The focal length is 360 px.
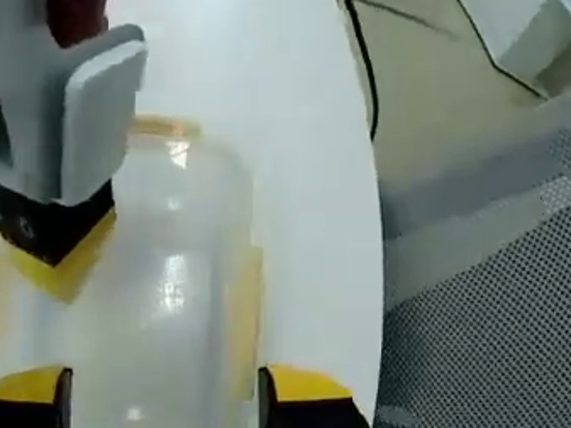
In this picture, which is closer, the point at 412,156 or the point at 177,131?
the point at 177,131

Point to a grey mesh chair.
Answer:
[495,335]

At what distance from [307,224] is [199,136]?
0.10 meters

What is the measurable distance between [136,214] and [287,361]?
0.13 meters

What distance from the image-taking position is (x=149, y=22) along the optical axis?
266 millimetres

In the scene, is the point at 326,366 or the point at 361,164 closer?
the point at 326,366

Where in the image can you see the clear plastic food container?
[156,335]

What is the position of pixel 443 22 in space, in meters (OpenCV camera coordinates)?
(1.101, -1.162, 1.920)

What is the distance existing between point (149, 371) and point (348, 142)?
21.4cm

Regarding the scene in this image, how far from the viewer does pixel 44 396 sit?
6.9cm

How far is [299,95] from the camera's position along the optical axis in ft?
0.92

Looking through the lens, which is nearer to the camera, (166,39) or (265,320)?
(265,320)

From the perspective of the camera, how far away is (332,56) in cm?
31.2

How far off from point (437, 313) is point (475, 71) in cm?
207.8

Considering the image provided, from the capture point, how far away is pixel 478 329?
229 millimetres

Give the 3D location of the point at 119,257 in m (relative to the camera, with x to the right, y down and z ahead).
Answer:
(-0.097, 0.027, 0.195)

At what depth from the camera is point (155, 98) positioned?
0.24 meters

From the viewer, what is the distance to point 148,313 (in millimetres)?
190

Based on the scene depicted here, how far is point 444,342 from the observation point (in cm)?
25.1
